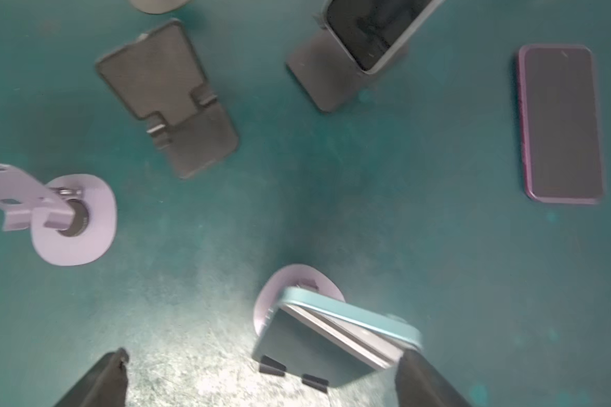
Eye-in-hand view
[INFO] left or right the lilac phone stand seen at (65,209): Left
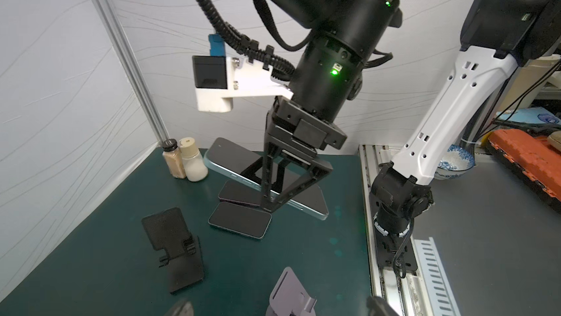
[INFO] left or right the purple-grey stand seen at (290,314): Right
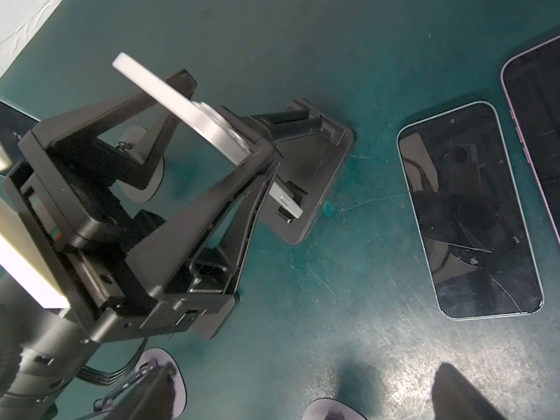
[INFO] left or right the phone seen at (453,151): Right
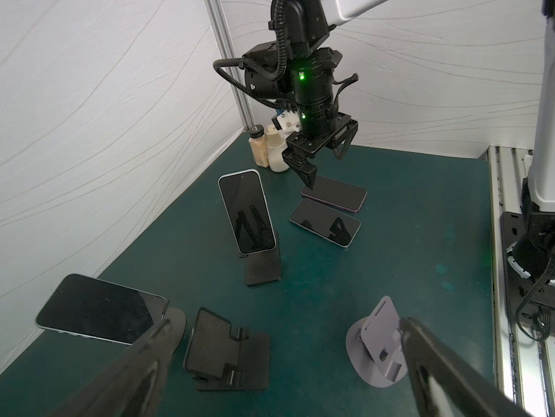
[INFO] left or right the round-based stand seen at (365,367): Right
